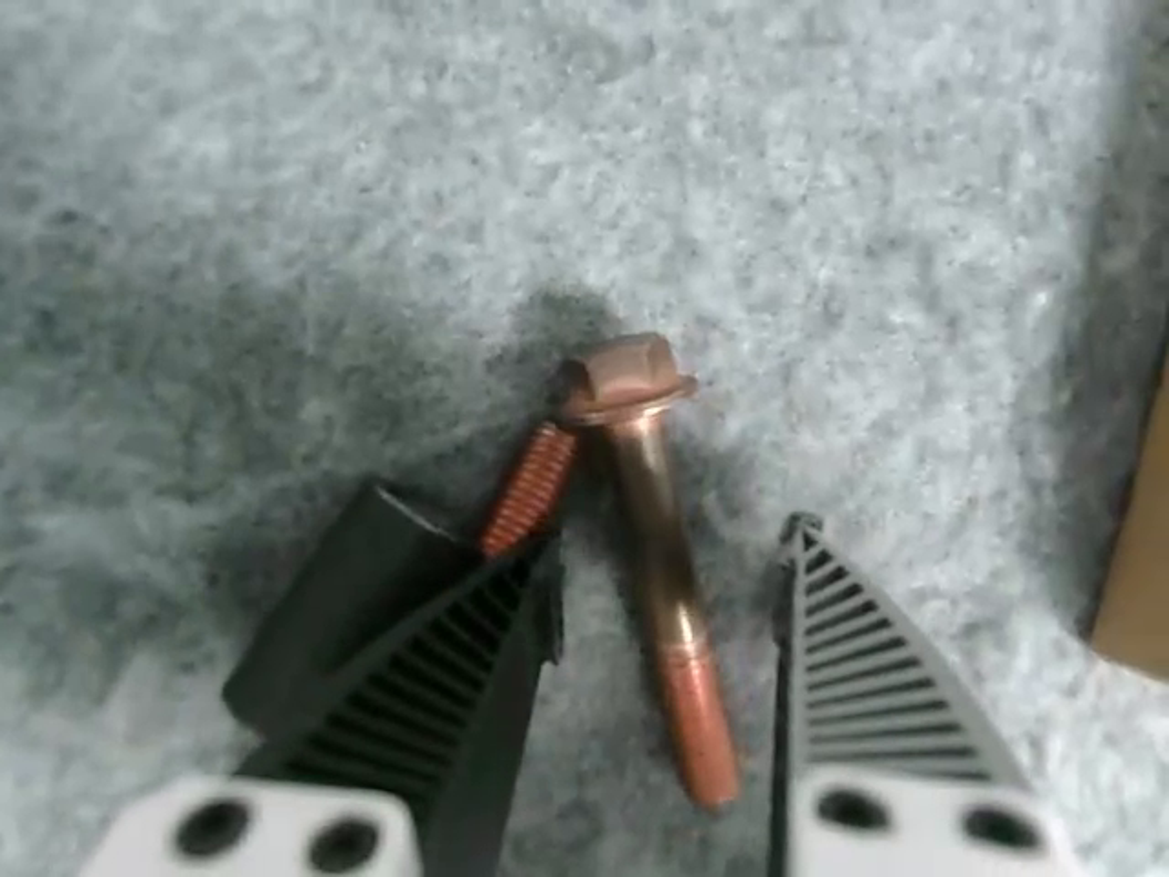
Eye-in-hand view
the copper bolt seen at (534, 488) span (centimeters) ... 2.0
